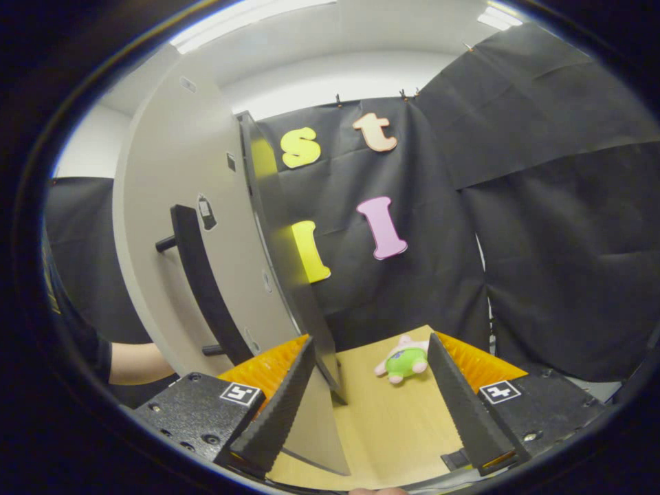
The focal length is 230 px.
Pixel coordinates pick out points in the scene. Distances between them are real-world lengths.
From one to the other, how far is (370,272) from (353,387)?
0.46m

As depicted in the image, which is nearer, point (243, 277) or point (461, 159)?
point (243, 277)

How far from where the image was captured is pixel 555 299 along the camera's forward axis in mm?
453

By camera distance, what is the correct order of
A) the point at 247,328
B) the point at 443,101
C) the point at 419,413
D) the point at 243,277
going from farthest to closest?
the point at 443,101
the point at 419,413
the point at 243,277
the point at 247,328

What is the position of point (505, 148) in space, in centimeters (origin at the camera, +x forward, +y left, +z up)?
(50.4, -57.6, 39.8)

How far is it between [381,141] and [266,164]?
22.09 inches

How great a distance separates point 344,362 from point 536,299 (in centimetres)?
75.7

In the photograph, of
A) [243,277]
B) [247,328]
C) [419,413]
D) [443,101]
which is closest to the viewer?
[247,328]

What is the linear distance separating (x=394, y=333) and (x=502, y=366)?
784 millimetres

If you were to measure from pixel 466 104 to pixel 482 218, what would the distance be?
542mm

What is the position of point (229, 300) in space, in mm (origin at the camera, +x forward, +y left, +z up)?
(198, 102, -57)

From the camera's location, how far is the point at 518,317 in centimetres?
62.0

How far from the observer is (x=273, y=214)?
0.47 m

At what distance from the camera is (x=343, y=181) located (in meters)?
0.84

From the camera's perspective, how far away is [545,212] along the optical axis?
1.466 feet

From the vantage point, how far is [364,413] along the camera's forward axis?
1.207 feet

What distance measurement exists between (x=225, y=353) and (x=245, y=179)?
36.1cm

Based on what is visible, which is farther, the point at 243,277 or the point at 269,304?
the point at 269,304

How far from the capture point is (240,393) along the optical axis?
0.07 metres

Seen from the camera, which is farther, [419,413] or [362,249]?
[362,249]

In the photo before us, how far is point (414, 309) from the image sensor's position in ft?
2.53

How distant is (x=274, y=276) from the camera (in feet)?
1.30

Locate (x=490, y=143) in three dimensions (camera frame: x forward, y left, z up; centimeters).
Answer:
(55.2, -54.9, 43.8)
